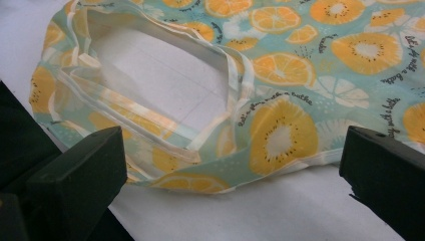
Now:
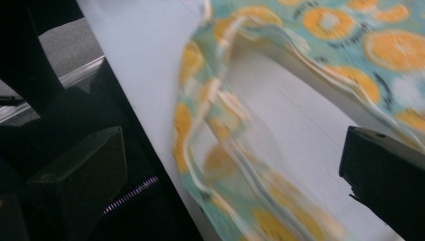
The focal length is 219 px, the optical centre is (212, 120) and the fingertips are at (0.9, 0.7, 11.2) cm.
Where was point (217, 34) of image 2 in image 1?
[67, 10]
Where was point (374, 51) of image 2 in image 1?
[211, 8]
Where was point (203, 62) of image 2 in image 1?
[63, 36]
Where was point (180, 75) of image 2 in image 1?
[43, 49]
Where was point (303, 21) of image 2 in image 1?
out of view
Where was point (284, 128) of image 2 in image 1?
[143, 74]
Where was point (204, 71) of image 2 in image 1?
[65, 43]
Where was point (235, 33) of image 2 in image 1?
[86, 8]
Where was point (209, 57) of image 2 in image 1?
[66, 30]
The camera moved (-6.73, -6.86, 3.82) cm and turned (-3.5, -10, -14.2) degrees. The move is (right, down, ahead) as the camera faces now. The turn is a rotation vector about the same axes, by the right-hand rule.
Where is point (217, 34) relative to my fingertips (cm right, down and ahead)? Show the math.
Same point in image 1: (67, 10)
Lens distortion: small
With the camera's turn undone = (67, 10) rotated by (3.5, 10, 14.2) degrees = (143, -24)
Shift in x = 143 − 217 = -74 px
Pixels from centre = 143 − 212 = -69 px
Depth = (focal length × move right − pixels from centre × move ahead) ÷ shift = (219 × (-6.73) − (-69) × 3.82) ÷ (-74) = (-1473.87 − (-263.58)) ÷ (-74) = -1210.29 ÷ (-74) = 16.4 cm
Right of the camera = (x − centre x) × depth ÷ focal length = (217 − 212) × 16.4 ÷ 219 = 0.4 cm
Down from the camera = (y − centre y) × depth ÷ focal length = (34 − 120) × 16.4 ÷ 219 = -6.4 cm
Offset = (right, down, depth) − fingertips = (0.4, -6.4, 16.4) − (0.9, 0.7, 11.2) = (-0.5, -7.1, 5.2) cm
Between the fingers? no
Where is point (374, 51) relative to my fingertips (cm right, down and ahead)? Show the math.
Same point in image 1: (211, 8)
Lens distortion: small
With the camera's turn undone = (211, 8) rotated by (3.5, 10, 14.2) degrees = (281, -4)
Shift in x = 281 − 374 = -93 px
Pixels from centre = 281 − 212 = 69 px
Depth = (focal length × move right − pixels from centre × move ahead) ÷ shift = (219 × (-6.73) − 69 × 3.82) ÷ (-93) = (-1473.87 − 263.58) ÷ (-93) = -1737.45 ÷ (-93) = 18.7 cm
Right of the camera ≈ 14.1 cm
Down from the camera ≈ -5.9 cm
Offset = (right, down, depth) − fingertips = (14.1, -5.9, 18.7) − (0.9, 0.7, 11.2) = (13.2, -6.6, 7.5) cm
Between the fingers? no
